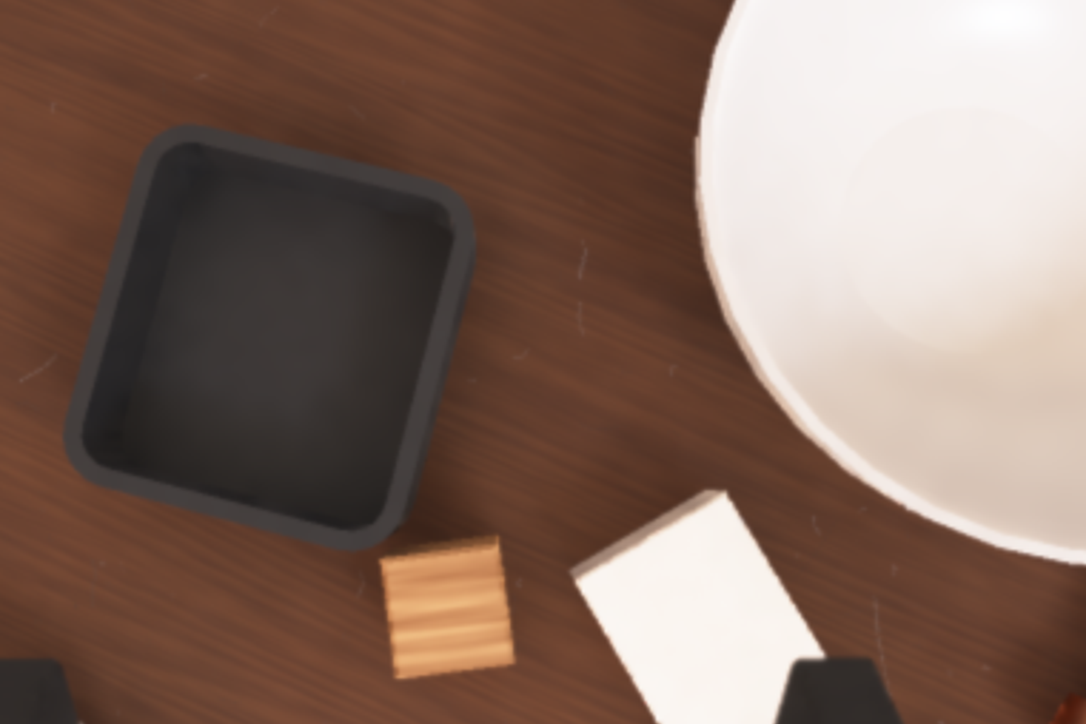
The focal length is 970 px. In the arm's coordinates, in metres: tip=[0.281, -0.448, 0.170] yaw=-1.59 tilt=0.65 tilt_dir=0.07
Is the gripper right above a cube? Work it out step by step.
Cube: pixel (446, 608)
Where the gripper would land, going straight down: (469, 553)
Offset right in the picture: about -0.007 m
Offset up in the picture: about -0.015 m
Picture right, in the arm's axes = (cos(yaw), sin(yaw)) = (cos(-1.59), sin(-1.59)) = (-0.019, -1.000)
Picture up, in the arm's axes = (-sin(yaw), cos(yaw)) = (1.000, -0.019)
Move = offset right * picture right + offset up * picture up = -0.007 * (-0.019, -1.000) + (-0.015) * (1.000, -0.019) = (-0.015, 0.007) m
Goal = tip + move = (0.281, -0.448) + (-0.015, 0.007) = (0.266, -0.441) m
Length of the move = sqrt((-0.015)^2 + 0.007^2) = 0.017 m
Lined up (within 0.02 m)? 0.017 < 0.02, so yes
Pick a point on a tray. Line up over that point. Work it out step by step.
Tray: pixel (272, 337)
Where the gripper would land, going straight down: (469, 553)
Offset right in the picture: about -0.065 m
Offset up in the picture: about 0.066 m
Picture right, in the arm's axes = (cos(yaw), sin(yaw)) = (cos(-1.59), sin(-1.59)) = (-0.019, -1.000)
Picture up, in the arm's axes = (-sin(yaw), cos(yaw)) = (1.000, -0.019)
Move = offset right * picture right + offset up * picture up = -0.065 * (-0.019, -1.000) + 0.066 * (1.000, -0.019) = (0.067, 0.064) m
Goal = tip + move = (0.281, -0.448) + (0.067, 0.064) = (0.348, -0.384) m
Length of the move = sqrt(0.067^2 + 0.064^2) = 0.093 m
Already lined up (within 0.02 m)? 0.093 >= 0.02, so no
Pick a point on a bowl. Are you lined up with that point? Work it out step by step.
Bowl: pixel (1058, 172)
Where the gripper would land, going straight down: (469, 553)
Offset right in the picture: about 0.185 m
Offset up in the picture: about 0.116 m
Picture right, in the arm's axes = (cos(yaw), sin(yaw)) = (cos(-1.59), sin(-1.59)) = (-0.019, -1.000)
Picture up, in the arm's axes = (-sin(yaw), cos(yaw)) = (1.000, -0.019)
Move = offset right * picture right + offset up * picture up = 0.185 * (-0.019, -1.000) + 0.116 * (1.000, -0.019) = (0.112, -0.187) m
Goal = tip + move = (0.281, -0.448) + (0.112, -0.187) = (0.393, -0.635) m
Length of the move = sqrt(0.112^2 + (-0.187)^2) = 0.218 m
Lined up (within 0.02 m)? 0.218 >= 0.02, so no
